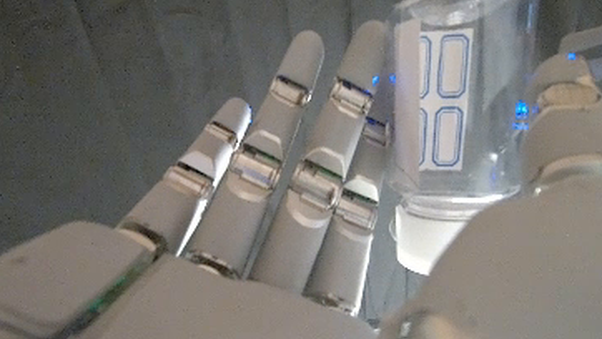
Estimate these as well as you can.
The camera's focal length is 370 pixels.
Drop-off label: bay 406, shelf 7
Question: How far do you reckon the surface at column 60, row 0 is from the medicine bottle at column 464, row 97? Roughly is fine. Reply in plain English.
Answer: It comes to 0.59 m.

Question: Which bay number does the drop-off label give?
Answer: Bay 406

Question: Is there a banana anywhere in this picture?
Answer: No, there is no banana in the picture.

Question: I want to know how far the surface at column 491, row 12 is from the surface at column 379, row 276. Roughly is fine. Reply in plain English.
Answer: About 0.75 m apart.

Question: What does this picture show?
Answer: It shows a pale robotic hand with jointed fingers next to a clear bottle with a white cap, against a dark grey background.

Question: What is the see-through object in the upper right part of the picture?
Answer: It is a clear plastic bottle.

